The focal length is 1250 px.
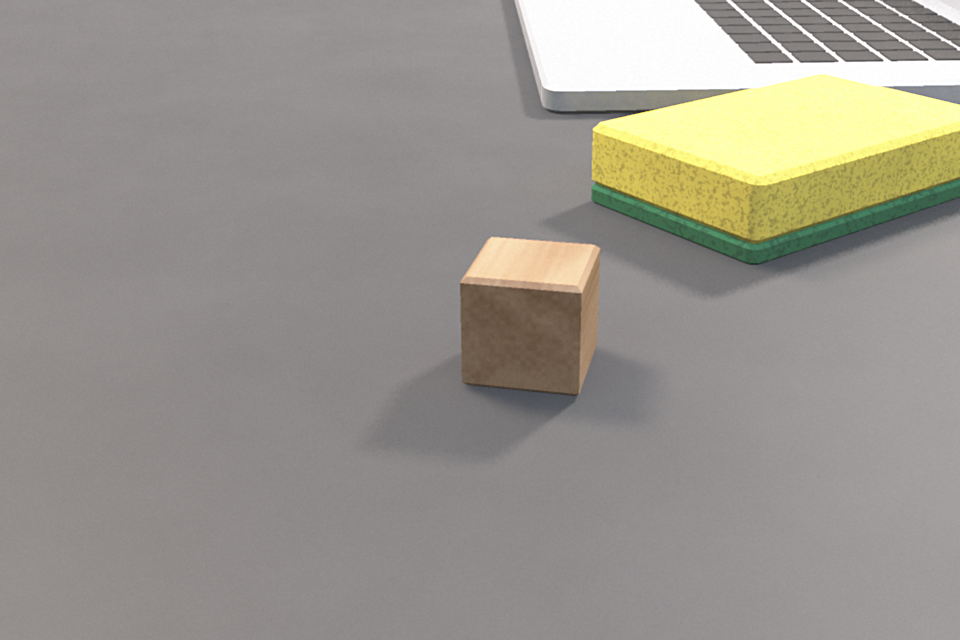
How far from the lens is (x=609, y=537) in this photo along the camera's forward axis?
0.231m

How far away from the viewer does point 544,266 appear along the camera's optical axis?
0.280m

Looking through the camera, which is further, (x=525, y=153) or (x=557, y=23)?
(x=557, y=23)

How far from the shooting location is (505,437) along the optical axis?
26.5cm

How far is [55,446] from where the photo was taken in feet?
0.865

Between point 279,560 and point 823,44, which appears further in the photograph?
point 823,44

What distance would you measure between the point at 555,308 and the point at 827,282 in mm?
103

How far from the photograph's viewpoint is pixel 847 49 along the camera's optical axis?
1.770 feet

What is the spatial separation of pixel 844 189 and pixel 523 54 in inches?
10.38

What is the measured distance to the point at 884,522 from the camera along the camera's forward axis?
235mm

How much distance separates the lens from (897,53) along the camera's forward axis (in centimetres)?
53.1

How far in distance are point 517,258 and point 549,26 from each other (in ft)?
1.102

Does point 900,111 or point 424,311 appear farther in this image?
point 900,111

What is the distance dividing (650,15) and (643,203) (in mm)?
264

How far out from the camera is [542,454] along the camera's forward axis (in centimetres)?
25.9

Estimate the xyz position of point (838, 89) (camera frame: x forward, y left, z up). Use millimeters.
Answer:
(426, -122, 79)

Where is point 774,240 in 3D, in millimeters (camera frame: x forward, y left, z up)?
(352, -83, 22)
